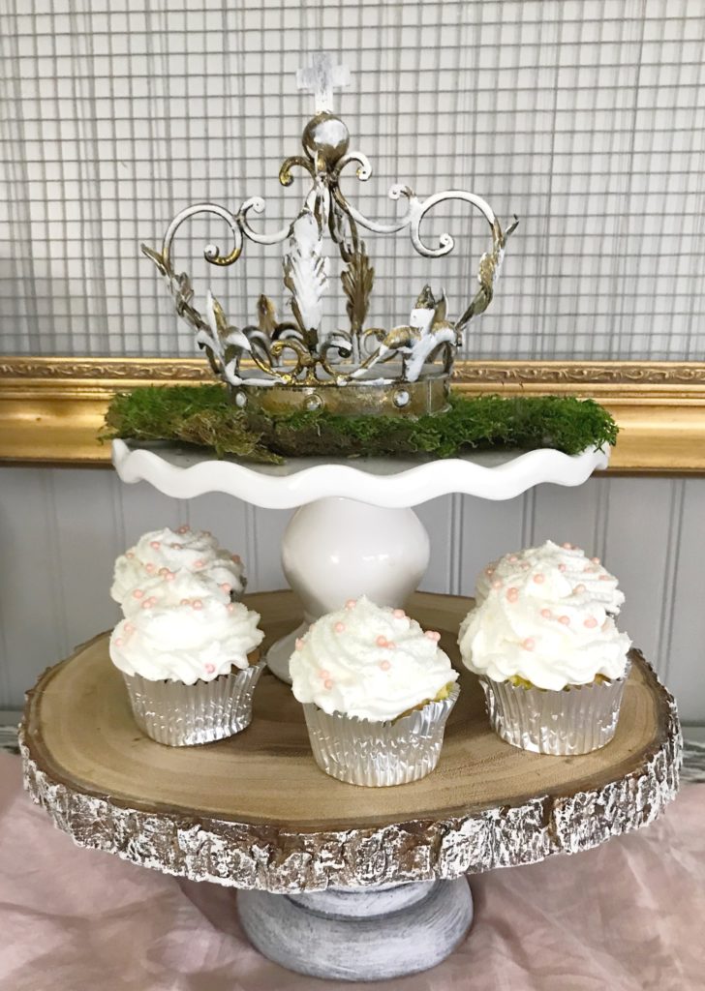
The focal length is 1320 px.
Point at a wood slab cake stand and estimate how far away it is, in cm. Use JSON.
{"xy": [323, 825], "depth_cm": 61.9}
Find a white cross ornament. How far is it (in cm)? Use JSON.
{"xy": [323, 79], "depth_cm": 66.7}
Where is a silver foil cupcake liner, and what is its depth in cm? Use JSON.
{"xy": [379, 744], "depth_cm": 64.4}
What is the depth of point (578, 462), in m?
0.663
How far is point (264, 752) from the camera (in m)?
0.685
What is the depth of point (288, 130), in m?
0.882
